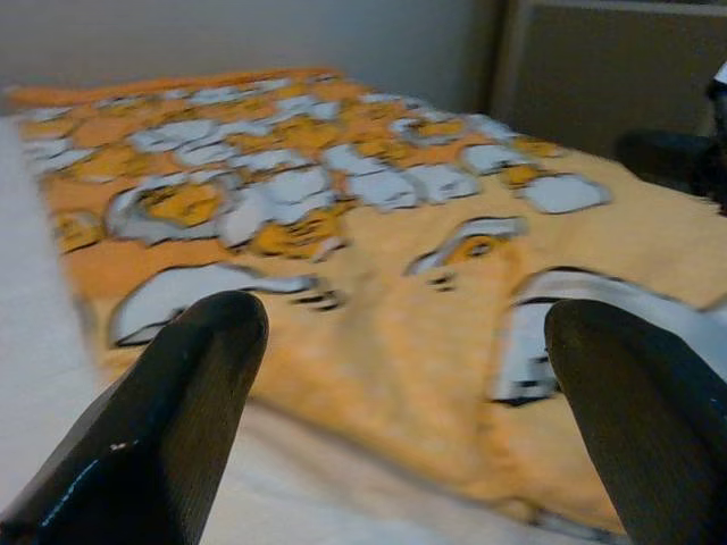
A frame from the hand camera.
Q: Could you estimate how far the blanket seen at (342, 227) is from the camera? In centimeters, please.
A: about 55.4 centimeters
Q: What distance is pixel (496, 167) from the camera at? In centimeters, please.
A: about 71.4 centimeters
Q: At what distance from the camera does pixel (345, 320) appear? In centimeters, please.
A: about 34.7 centimeters
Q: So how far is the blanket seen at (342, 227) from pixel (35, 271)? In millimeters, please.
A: about 332 millimeters
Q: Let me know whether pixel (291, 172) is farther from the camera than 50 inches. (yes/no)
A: no
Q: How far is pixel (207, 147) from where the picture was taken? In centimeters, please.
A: about 78.5 centimeters
